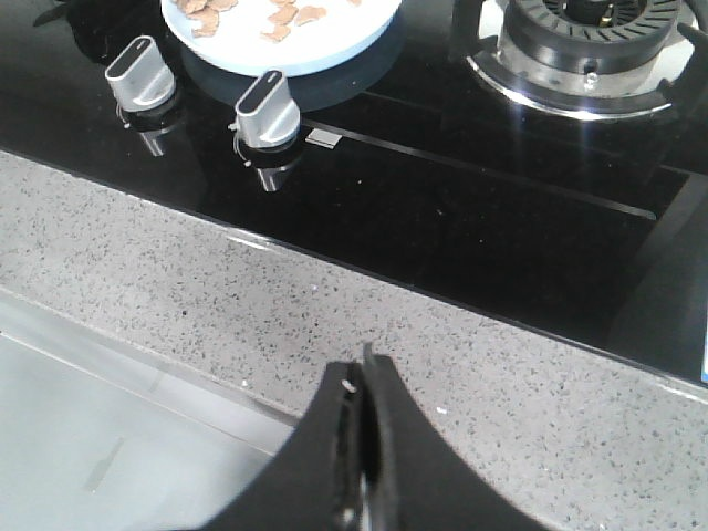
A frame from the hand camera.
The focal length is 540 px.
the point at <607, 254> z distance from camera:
30.1 cm.
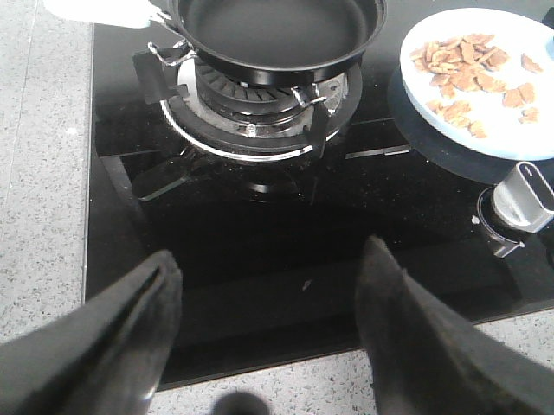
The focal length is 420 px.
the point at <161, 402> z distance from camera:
25.0 cm.
